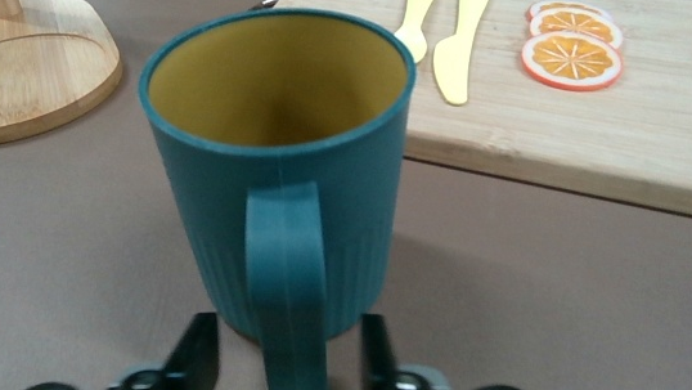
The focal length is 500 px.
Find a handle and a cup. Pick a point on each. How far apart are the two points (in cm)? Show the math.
Handle: at (286, 339), depth ≈ 12.4 cm
Cup: at (277, 165), depth ≈ 12.0 cm
Difference in the image plane ≈ 4.3 cm
Depth difference = 12.4 − 12.0 = 0.4 cm
Total distance = √(difference in the image plane² + depth difference²) = √(4.3² + 0.4²) = 4.3 cm
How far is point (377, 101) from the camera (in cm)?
17.3
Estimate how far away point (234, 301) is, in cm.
15.8
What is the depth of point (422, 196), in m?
0.244
